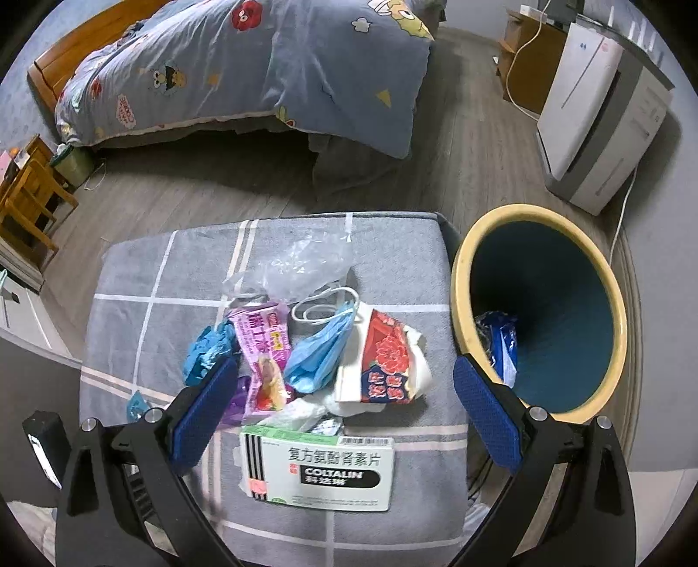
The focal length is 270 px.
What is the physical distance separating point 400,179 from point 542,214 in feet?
1.420

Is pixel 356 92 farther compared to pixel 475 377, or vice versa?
pixel 356 92

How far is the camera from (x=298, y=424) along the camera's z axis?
0.198m

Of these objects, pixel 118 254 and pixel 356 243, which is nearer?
pixel 356 243

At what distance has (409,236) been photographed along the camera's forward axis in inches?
11.36

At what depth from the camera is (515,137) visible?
0.733m

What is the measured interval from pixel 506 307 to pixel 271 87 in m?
0.600

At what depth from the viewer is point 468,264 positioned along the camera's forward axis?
234mm

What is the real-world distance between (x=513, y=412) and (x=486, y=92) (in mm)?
1414

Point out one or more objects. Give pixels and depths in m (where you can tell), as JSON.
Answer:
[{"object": "white appliance", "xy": [602, 114]}, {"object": "blue quilt", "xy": [262, 66], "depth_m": 0.368}, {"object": "mask", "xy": [323, 349], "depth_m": 0.193}, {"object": "pink packet", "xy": [262, 345], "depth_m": 0.237}, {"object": "yellow-rimmed bin", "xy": [541, 314], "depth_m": 0.364}, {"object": "blue wrapper", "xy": [502, 345], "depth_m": 0.382}]

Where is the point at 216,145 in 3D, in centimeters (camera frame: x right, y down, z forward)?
(-44.9, -48.7, 76.5)

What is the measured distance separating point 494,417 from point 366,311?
0.176 meters

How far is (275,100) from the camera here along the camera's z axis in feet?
1.359

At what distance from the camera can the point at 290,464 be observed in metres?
0.177

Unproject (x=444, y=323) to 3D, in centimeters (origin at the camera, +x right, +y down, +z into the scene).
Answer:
(9.4, 3.6, 24.3)

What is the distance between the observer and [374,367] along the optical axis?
0.203 meters

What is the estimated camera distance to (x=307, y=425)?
203 mm

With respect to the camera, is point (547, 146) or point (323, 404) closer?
point (323, 404)
